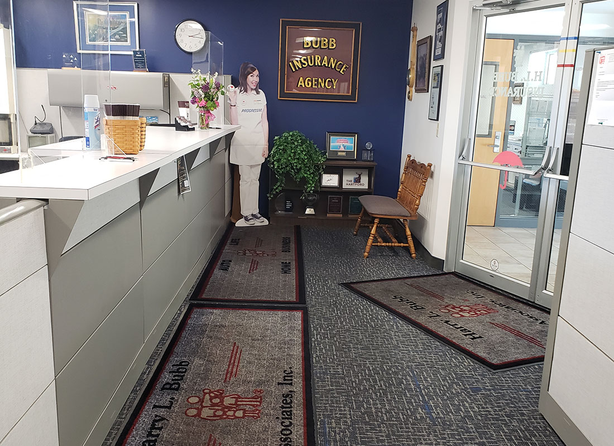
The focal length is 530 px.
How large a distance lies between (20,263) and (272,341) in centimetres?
192

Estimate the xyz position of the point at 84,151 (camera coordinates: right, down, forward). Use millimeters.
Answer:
(-972, -310, 2289)

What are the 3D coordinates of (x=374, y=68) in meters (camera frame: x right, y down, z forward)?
(0.79, -1.80, 6.11)

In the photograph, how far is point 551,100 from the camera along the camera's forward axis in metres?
3.75

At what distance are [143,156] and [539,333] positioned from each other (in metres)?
2.68

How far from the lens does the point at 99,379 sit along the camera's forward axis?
2109 mm

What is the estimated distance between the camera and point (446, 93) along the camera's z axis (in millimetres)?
4488

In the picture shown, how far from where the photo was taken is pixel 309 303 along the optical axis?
12.5 ft

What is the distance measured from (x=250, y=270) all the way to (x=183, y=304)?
928mm

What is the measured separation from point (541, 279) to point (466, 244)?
0.79 meters

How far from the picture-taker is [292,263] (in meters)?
4.72

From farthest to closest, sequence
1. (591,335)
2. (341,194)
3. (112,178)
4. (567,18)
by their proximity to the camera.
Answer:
(341,194)
(567,18)
(591,335)
(112,178)

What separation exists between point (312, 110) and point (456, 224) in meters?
2.46

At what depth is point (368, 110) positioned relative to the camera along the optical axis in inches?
245

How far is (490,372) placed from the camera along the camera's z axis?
9.50ft

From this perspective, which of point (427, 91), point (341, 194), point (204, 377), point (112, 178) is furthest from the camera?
point (341, 194)

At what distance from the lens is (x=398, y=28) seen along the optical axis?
604 centimetres

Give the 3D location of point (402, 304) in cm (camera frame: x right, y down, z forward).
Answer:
(69, 60, 383)

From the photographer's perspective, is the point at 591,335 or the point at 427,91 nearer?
the point at 591,335

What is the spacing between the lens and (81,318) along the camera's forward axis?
6.21 feet

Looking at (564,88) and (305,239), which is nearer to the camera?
(564,88)

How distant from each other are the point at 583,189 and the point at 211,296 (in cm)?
255

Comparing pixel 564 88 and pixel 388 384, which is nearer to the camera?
pixel 388 384
